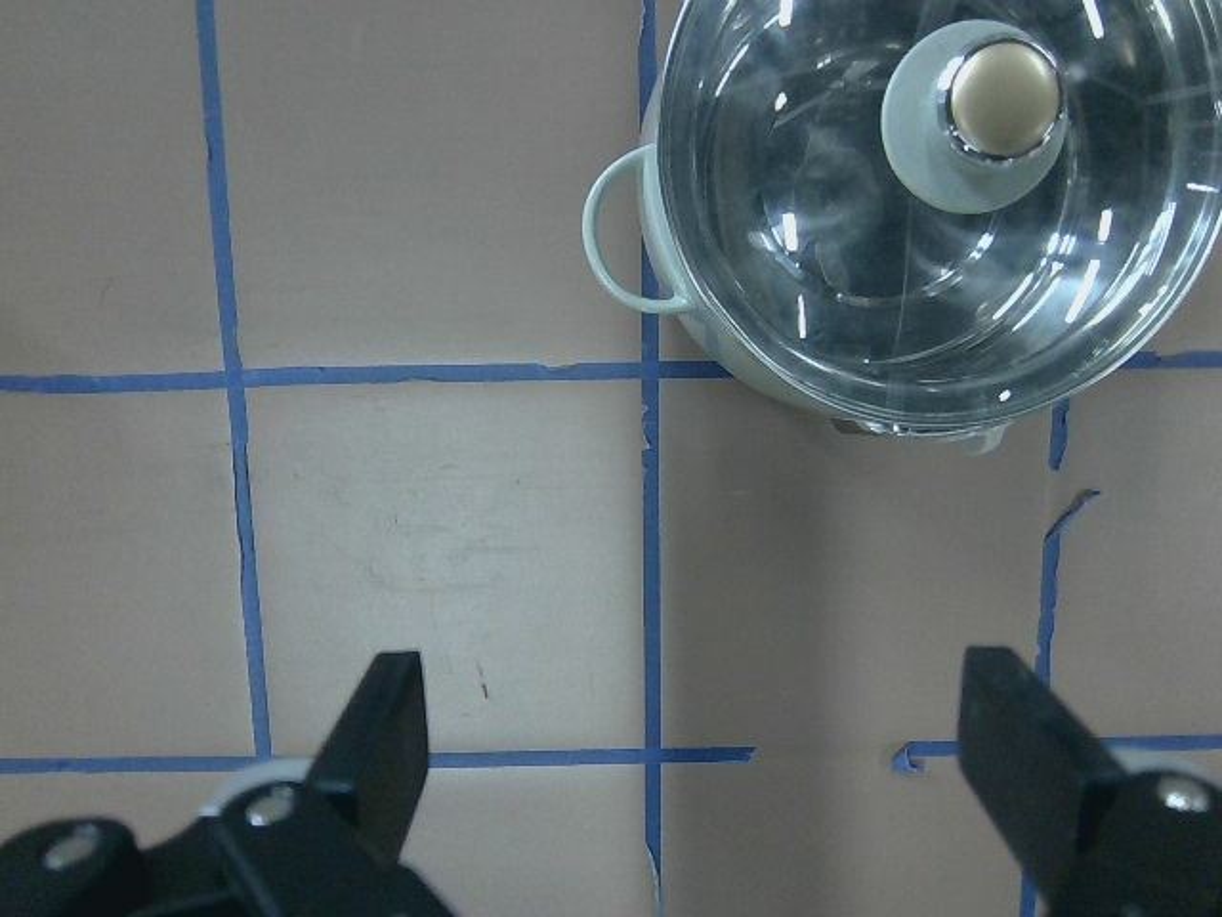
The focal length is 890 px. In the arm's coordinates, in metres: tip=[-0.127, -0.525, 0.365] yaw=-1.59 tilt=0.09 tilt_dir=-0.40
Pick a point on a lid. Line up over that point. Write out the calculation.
Lid: at (944, 205)
Going straight down, the gripper lands at: (641, 443)
Error right in the picture ≈ 0.111 m
Error up in the picture ≈ 0.108 m
Picture right, in the arm's axes = (cos(yaw), sin(yaw)) = (cos(-1.59), sin(-1.59)) = (-0.019, -1.000)
Picture up, in the arm's axes = (-sin(yaw), cos(yaw)) = (1.000, -0.019)
Move = error right · picture right + error up · picture up = 0.111 · (-0.019, -1.000) + 0.108 · (1.000, -0.019) = (0.106, -0.113) m
Target = tip + move = (-0.127, -0.525) + (0.106, -0.113) = (-0.021, -0.638) m
Distance to move = √(0.106² + (-0.113)²) = 0.155 m
Lined up to begin with (within 0.02 m)? 0.155 ≥ 0.02, so no
